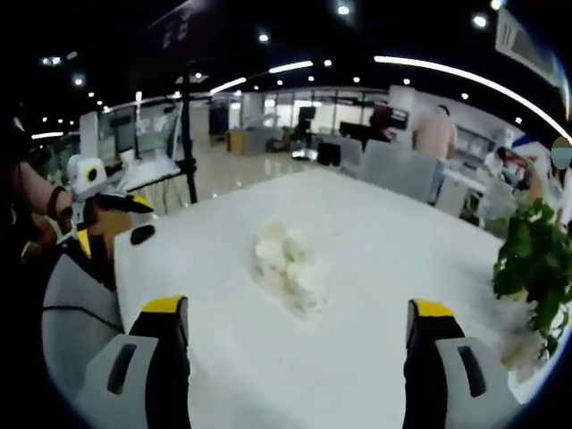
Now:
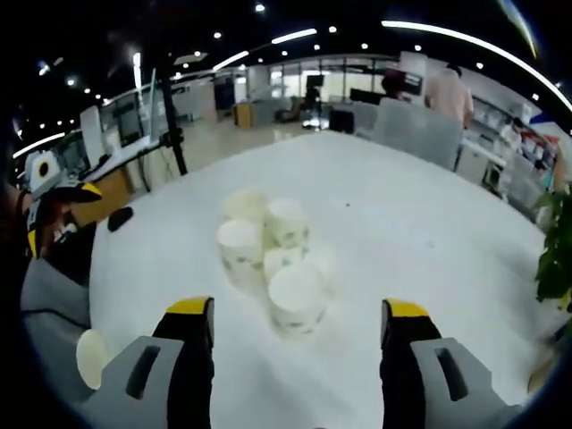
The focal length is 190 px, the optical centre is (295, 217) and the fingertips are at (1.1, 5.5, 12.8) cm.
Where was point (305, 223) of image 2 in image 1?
[310, 246]
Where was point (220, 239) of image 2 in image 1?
[258, 253]
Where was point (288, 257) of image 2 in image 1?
[302, 267]
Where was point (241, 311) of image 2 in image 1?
[270, 305]
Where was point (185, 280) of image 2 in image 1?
[220, 284]
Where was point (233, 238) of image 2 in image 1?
[268, 253]
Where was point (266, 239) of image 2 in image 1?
[286, 256]
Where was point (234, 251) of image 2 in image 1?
[269, 262]
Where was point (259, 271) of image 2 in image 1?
[282, 277]
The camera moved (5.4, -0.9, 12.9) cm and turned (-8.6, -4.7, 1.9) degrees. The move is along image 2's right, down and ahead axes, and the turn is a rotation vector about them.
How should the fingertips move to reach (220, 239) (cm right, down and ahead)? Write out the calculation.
Match in image 1: (258, 253)
Lens distortion: too large to triangulate
Estimated depth: about 21.1 cm
Right of the camera: about -8.9 cm
Down from the camera: about 2.6 cm
Offset = (right, down, depth) - fingertips = (-8.9, 2.6, 21.1) - (1.1, 5.5, 12.8) = (-10.0, -2.9, 8.3) cm
Between the fingers? no
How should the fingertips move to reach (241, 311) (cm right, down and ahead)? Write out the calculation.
Match in image 1: (270, 305)
Lens distortion: too large to triangulate
Estimated depth: about 21.8 cm
Right of the camera: about -7.0 cm
Down from the camera: about 12.1 cm
Offset = (right, down, depth) - fingertips = (-7.0, 12.1, 21.8) - (1.1, 5.5, 12.8) = (-8.1, 6.6, 9.0) cm
Between the fingers? no
